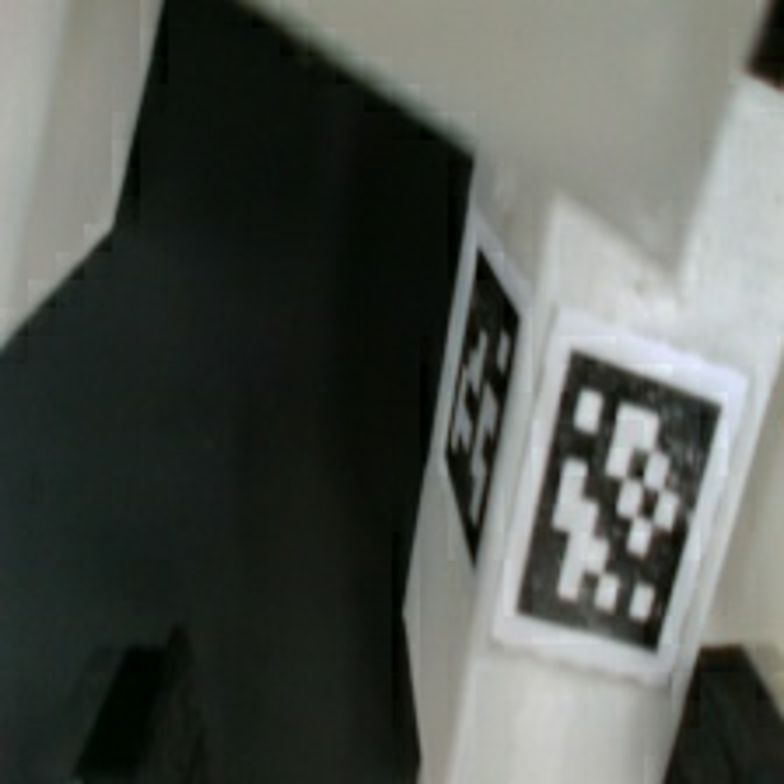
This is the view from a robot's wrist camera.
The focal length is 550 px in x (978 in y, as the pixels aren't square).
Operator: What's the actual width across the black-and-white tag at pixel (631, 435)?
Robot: 2.3 cm
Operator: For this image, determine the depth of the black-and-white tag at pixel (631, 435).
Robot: 6.5 cm
